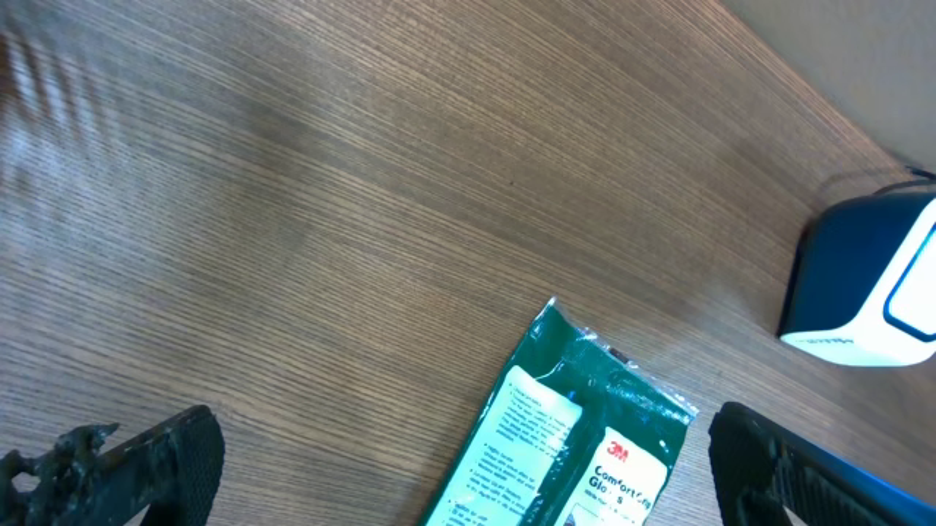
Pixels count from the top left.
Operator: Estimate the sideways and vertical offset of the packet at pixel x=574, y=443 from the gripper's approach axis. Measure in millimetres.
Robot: It's 61 millimetres right and 142 millimetres down in the gripper's frame.
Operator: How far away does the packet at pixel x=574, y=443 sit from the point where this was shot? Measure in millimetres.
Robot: Roughly 275 millimetres from the viewpoint.
